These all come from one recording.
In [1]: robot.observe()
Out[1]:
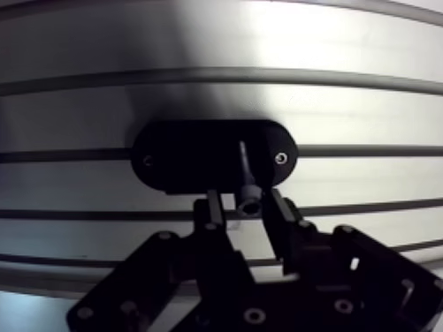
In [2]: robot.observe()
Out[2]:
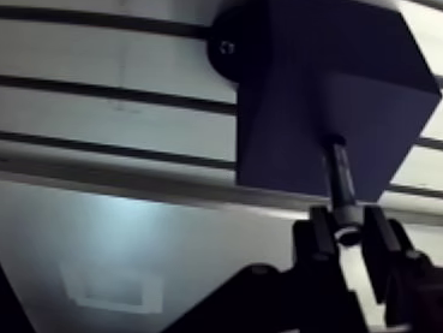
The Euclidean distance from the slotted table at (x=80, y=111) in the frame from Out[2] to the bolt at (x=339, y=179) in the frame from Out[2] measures 18 cm.
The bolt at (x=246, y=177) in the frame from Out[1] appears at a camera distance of 18 cm.
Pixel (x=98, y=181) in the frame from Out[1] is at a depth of 22 cm.
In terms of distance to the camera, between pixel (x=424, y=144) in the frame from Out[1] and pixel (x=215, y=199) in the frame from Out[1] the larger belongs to pixel (x=424, y=144) in the frame from Out[1].
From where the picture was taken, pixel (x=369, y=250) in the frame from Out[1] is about 12 cm away.
